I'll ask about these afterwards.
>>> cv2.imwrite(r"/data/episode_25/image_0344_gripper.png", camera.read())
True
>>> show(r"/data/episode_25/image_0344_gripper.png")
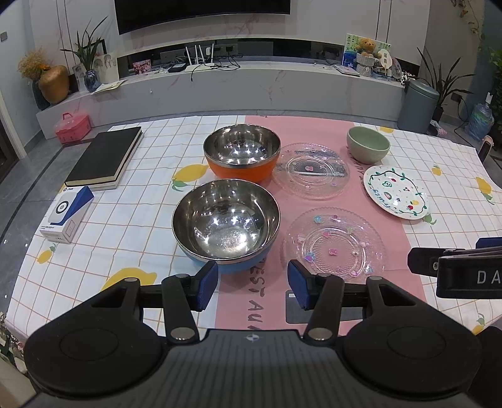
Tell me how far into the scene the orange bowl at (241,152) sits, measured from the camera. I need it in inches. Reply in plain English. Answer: That's 16.1 inches.
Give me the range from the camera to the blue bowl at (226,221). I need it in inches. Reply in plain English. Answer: 12.4 inches or so.
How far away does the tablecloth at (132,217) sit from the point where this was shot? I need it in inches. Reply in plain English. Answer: The camera is 14.3 inches from the tablecloth at (132,217).
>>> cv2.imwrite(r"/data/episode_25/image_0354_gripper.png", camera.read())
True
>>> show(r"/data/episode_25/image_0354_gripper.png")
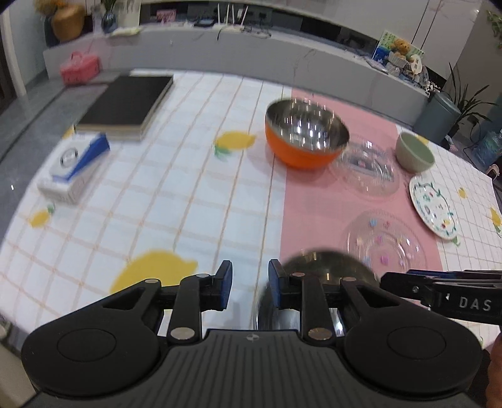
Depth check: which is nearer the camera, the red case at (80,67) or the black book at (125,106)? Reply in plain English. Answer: The closer one is the black book.
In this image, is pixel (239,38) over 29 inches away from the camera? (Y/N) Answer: Y
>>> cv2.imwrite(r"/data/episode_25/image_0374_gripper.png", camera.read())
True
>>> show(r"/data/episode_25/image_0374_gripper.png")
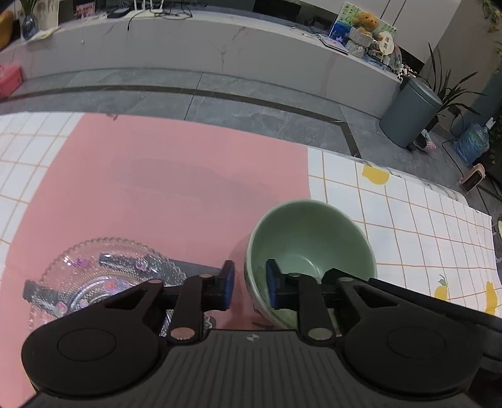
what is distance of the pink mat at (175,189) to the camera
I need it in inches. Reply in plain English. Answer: The camera is 8.4 inches from the pink mat at (175,189).
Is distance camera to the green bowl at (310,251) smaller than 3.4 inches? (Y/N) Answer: N
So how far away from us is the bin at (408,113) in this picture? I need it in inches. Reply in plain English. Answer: It's about 40.3 inches away.
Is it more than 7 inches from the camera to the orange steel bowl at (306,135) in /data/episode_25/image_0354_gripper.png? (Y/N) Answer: Y
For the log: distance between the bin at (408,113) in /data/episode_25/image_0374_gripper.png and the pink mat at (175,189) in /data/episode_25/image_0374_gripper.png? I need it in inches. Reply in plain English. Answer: About 53.5 inches.
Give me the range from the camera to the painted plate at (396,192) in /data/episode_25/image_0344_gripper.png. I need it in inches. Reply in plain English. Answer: About 15.4 inches.
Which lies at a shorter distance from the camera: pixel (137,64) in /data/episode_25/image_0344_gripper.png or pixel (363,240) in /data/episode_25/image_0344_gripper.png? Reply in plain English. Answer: Pixel (363,240) in /data/episode_25/image_0344_gripper.png.
